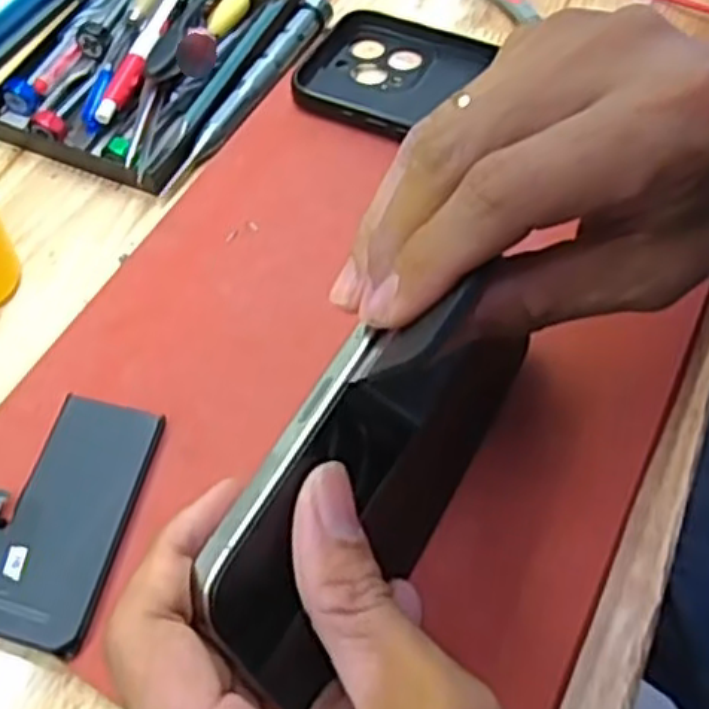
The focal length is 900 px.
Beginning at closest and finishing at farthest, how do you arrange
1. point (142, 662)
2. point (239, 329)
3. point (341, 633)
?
1. point (142, 662)
2. point (341, 633)
3. point (239, 329)

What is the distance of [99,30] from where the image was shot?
391mm

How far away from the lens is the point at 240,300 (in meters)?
0.335

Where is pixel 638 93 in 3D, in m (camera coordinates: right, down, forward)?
(0.063, -0.058, 0.199)

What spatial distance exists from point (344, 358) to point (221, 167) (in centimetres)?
15.7

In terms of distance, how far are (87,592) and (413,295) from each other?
0.138m

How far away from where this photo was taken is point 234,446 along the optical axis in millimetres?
304

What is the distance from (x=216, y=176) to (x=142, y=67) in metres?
0.066

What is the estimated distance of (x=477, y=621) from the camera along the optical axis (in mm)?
270

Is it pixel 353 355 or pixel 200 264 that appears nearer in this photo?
pixel 353 355

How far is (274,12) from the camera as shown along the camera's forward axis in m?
0.428

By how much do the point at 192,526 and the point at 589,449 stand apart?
0.143 meters

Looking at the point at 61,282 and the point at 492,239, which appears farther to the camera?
the point at 61,282

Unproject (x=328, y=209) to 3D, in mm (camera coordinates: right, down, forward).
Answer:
(-11, -59, 360)

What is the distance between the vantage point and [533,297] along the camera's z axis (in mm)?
225

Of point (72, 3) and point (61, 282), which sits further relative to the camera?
point (72, 3)

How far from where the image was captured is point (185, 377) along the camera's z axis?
315 millimetres

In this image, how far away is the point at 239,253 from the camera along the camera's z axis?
345 millimetres

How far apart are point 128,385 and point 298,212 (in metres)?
0.100

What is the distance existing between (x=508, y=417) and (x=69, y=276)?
0.569ft

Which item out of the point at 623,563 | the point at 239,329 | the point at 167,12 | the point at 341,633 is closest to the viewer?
the point at 341,633

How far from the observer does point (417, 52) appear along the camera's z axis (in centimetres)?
41.3

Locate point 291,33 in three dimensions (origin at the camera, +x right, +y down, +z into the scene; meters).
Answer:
(-0.030, -0.151, 0.404)
